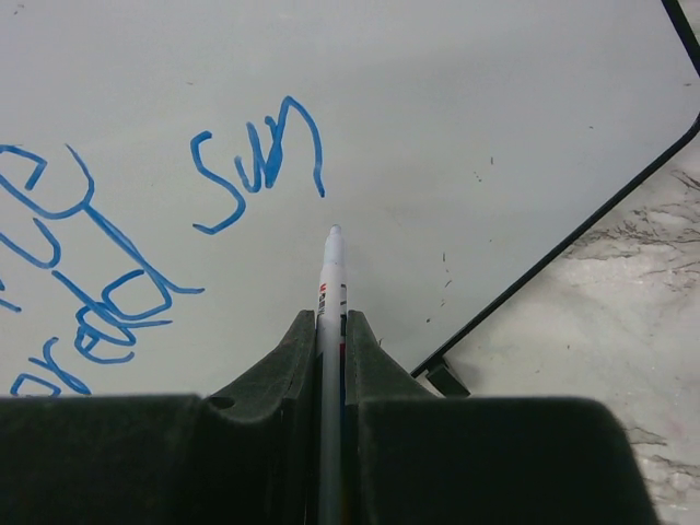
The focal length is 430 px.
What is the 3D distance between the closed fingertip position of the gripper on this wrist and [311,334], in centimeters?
3.4

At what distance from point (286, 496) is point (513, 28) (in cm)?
20.7

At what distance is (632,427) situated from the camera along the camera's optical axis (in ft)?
0.81

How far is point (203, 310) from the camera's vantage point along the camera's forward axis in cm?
23.3

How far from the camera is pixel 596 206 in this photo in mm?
238

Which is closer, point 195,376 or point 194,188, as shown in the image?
point 194,188

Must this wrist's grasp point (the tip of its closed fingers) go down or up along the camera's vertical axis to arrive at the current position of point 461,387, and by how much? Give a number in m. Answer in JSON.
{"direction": "down", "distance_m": 0.057}

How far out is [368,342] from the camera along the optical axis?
109 mm

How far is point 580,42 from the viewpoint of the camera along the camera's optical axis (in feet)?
0.65

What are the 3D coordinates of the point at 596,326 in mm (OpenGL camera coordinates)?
(147, -37, -257)

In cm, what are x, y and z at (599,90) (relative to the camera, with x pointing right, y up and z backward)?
(12.1, 8.6, -20.9)

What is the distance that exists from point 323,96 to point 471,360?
0.620 feet

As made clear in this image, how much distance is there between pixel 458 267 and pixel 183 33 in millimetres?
175

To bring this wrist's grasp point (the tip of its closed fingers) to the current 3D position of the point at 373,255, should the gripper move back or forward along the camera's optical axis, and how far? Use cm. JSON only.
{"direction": "forward", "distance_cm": 8.3}

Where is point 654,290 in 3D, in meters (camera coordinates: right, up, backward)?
(0.176, -0.015, -0.247)

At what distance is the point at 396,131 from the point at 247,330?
0.440ft

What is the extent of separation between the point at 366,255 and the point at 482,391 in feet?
0.41

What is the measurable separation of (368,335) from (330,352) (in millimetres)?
15

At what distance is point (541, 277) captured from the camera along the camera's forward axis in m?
0.27

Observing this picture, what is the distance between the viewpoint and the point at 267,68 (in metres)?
0.18

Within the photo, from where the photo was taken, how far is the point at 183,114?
187mm

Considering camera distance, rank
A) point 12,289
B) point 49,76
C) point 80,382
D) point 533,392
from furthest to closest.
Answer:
point 533,392 → point 80,382 → point 12,289 → point 49,76

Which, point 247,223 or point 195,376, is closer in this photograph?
point 247,223

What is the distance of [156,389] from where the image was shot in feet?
0.83

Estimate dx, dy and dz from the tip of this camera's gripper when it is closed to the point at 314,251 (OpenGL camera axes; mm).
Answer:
(-14, 27, -77)

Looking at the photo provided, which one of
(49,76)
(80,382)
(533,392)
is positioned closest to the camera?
(49,76)

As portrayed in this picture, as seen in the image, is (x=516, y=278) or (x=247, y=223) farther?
(x=516, y=278)
